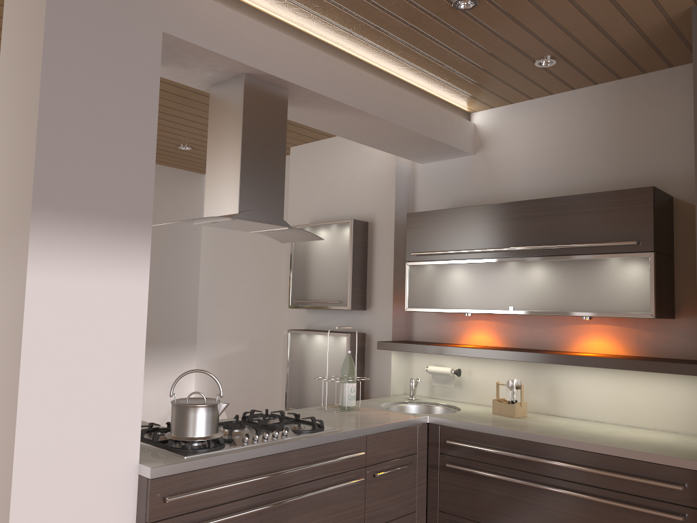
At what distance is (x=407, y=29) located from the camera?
269 centimetres

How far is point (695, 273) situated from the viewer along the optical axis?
113 inches

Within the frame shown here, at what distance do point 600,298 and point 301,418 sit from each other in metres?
1.56

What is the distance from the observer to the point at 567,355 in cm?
296

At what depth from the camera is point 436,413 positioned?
11.8 feet

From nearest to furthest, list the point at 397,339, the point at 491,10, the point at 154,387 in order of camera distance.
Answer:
the point at 491,10, the point at 397,339, the point at 154,387

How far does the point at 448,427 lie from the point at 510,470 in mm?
377

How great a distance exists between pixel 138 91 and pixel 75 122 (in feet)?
0.86

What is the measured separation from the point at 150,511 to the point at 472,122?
9.35 feet

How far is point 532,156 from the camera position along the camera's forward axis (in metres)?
3.49

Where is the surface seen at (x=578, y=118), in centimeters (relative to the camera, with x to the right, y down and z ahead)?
(127, -78, 332)

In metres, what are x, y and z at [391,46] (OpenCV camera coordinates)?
(0.20, -1.02, 2.87)

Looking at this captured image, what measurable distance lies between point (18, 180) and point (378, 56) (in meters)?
1.77

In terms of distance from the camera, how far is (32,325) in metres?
1.82

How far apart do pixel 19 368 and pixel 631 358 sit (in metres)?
2.53

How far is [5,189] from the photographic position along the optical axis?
6.55ft

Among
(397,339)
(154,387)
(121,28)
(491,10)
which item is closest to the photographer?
(121,28)

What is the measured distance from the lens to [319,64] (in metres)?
2.77

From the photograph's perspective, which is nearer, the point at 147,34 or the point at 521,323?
the point at 147,34

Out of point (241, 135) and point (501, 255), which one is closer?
point (241, 135)

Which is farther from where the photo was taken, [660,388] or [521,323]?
[521,323]

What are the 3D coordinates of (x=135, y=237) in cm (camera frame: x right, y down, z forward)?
(-73, -8, 207)

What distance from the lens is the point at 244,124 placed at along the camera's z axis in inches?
99.6
